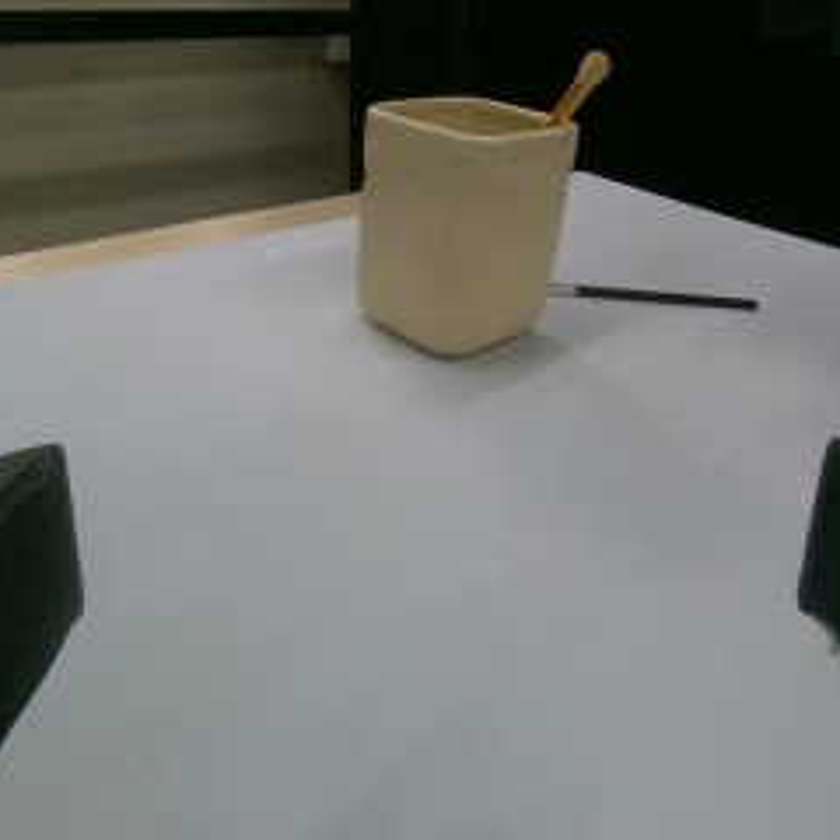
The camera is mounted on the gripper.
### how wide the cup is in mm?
~98 mm

